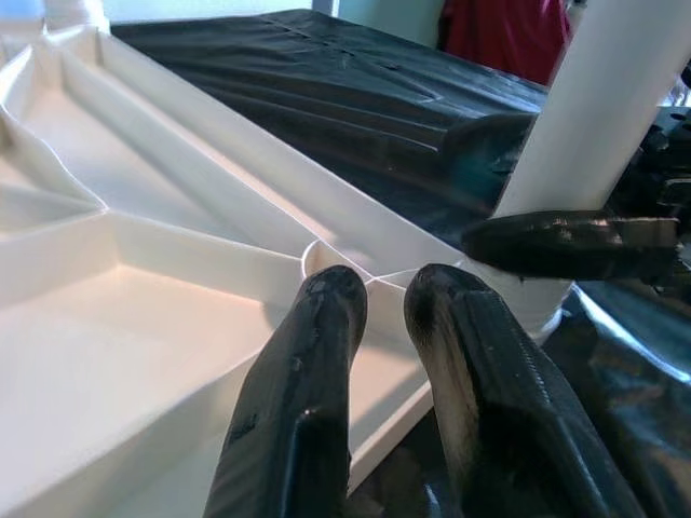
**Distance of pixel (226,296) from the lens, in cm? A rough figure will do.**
I'd estimate 18cm.

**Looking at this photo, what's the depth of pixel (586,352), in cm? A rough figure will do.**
Roughly 23cm.

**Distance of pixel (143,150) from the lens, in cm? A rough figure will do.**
28cm or so.

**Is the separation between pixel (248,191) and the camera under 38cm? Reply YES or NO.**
YES.

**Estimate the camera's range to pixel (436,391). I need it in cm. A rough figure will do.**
About 8cm.

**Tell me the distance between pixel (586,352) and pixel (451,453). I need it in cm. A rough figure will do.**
It's about 19cm.

